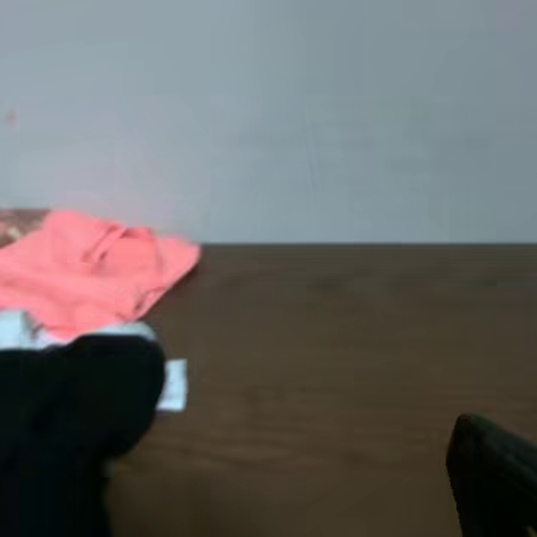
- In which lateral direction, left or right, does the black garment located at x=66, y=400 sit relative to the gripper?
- left
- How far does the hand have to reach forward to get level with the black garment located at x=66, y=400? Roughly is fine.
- 21 centimeters
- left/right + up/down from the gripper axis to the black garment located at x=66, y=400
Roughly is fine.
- left by 11 centimeters; down by 18 centimeters
